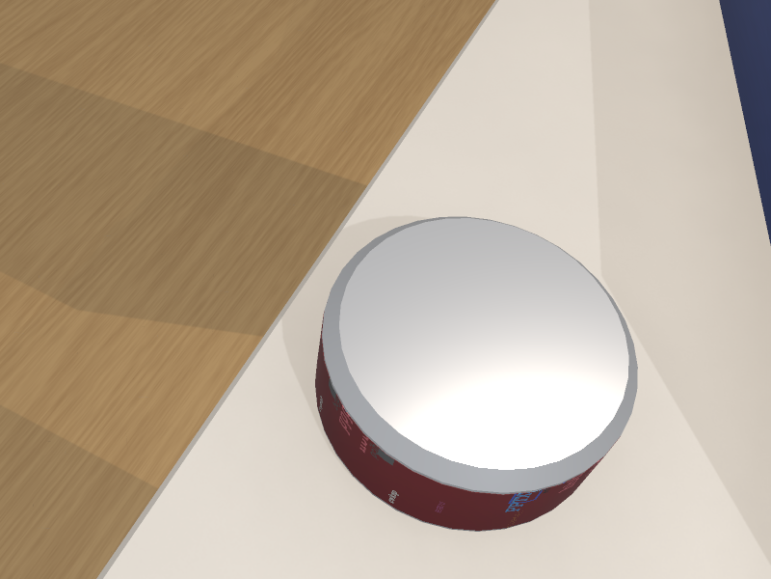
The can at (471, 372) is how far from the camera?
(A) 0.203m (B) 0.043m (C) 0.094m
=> A
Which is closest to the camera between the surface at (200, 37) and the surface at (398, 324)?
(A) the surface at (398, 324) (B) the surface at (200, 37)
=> A
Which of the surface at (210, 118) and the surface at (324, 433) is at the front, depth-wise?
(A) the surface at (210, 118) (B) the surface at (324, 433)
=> B
